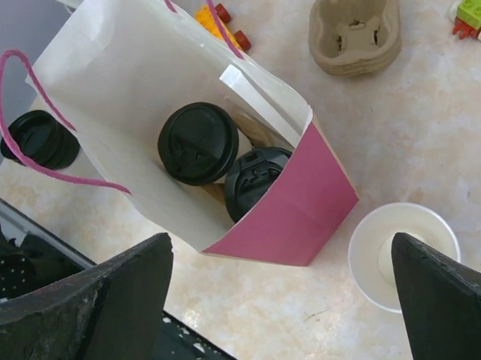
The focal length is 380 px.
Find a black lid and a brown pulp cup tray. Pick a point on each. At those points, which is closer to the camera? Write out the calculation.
Black lid: at (199, 140), depth ≈ 39.6 cm
Brown pulp cup tray: at (355, 17), depth ≈ 48.0 cm
Depths: 39.6 < 48.0
Closer to the camera: black lid
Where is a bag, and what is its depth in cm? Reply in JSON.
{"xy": [131, 62], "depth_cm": 34.8}
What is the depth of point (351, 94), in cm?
50.5
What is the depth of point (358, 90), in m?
0.503
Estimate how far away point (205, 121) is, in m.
0.396
